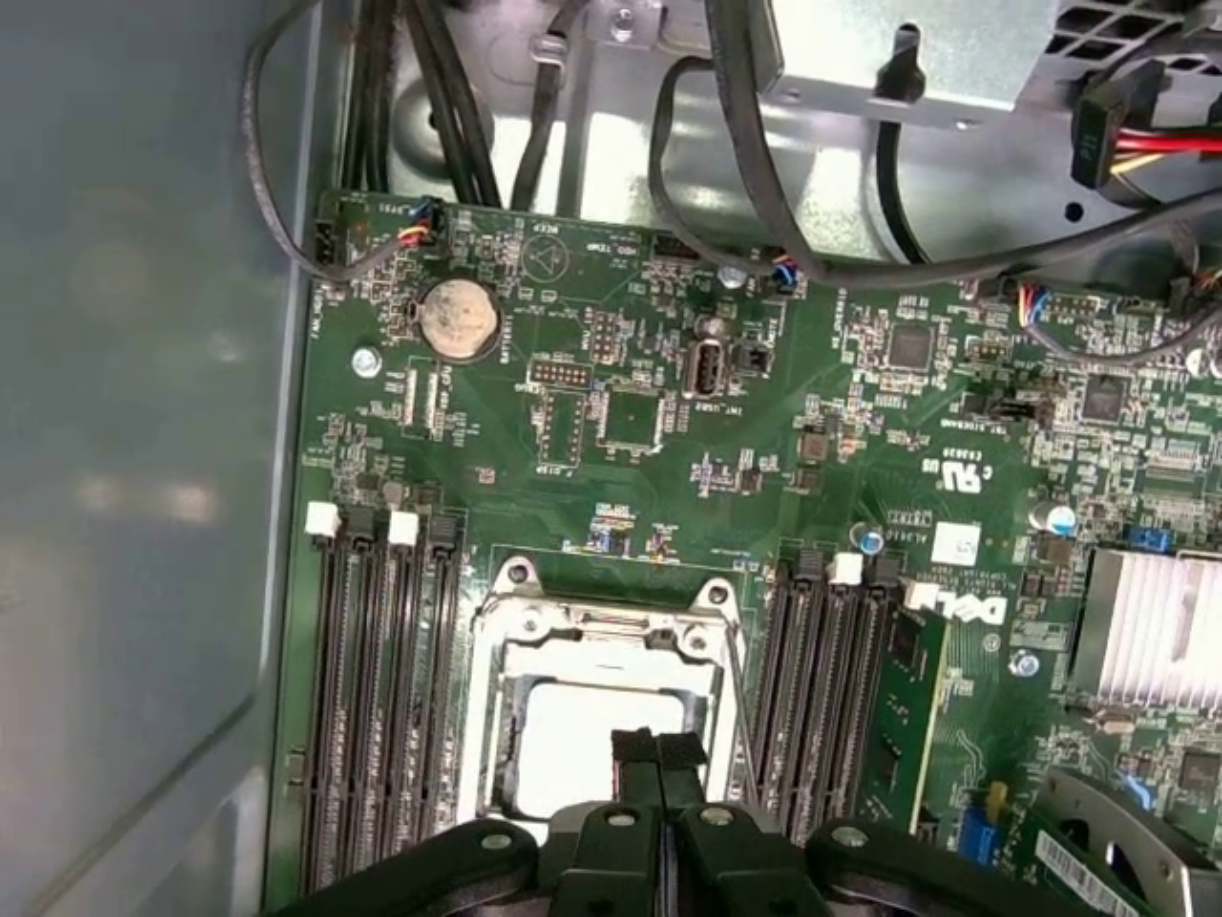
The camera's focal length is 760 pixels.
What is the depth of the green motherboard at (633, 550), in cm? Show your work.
Physical size ≈ 25.9 cm
Endpoints: (293, 550), (1203, 550)
Apparent size = 1203 − 293 = 910 px
Distance = focal length × physical size ÷ apparent size = 760 × 25.9 ÷ 910 = 21.6 cm
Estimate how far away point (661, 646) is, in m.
0.21
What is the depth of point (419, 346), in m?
0.20
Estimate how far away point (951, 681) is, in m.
0.22
